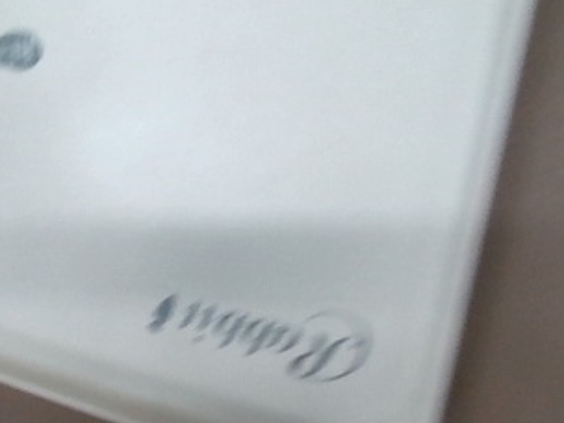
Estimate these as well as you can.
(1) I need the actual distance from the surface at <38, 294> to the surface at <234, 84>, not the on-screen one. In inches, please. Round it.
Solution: They're about 5 in apart.
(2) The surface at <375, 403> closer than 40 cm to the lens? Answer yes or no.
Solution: Yes.
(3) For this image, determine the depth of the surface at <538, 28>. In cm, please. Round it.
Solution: Somewhere near 24 cm.
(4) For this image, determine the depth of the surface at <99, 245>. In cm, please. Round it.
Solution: Approximately 29 cm.
